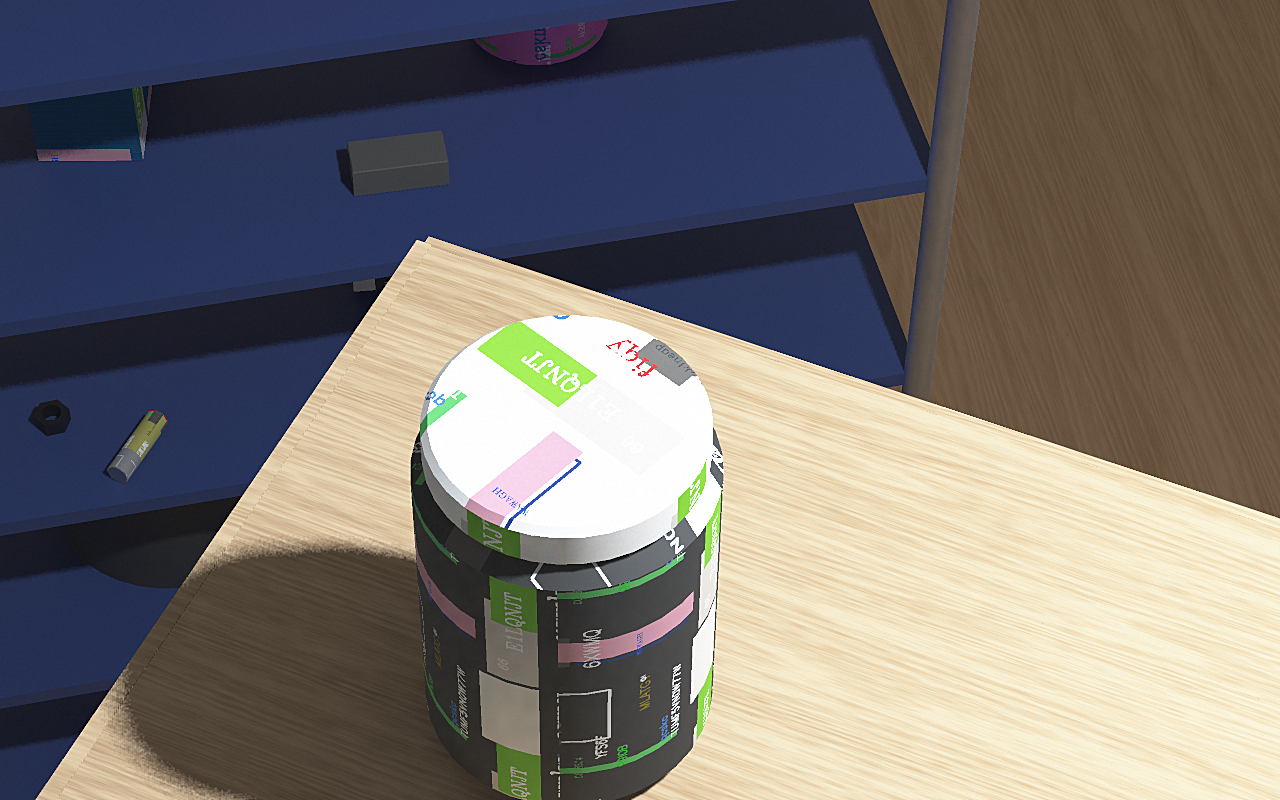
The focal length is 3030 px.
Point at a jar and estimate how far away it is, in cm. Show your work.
Pixel: (567, 557)
Edge pixels: (416, 557), (718, 557)
Apparent size = 718 - 416 = 302 px
Actual size: about 8.2 cm
Depth = focal length * actual size / apparent size = 3030 * 8.2 / 302 = 82.3 cm
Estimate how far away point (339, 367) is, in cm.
98.3
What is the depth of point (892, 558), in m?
0.935
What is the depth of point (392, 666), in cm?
90.6
